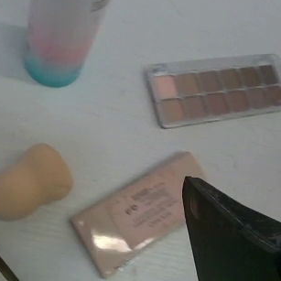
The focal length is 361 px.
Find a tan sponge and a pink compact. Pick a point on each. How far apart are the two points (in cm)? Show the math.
Tan sponge: at (30, 183), depth ≈ 21.8 cm
Pink compact: at (141, 211), depth ≈ 25.1 cm
Offset across the image ≈ 7.5 cm
Depth offset = 25.1 − 21.8 = 3.3 cm
Total distance = √(offset across the image² + depth offset²) = √(7.5² + 3.3²) = 8.2 cm
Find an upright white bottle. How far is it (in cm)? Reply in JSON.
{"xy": [73, 5], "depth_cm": 18.4}
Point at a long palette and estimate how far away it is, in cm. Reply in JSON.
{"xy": [220, 89], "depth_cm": 30.5}
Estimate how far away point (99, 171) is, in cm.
26.2
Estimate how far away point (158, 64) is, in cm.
29.7
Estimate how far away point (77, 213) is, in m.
0.242
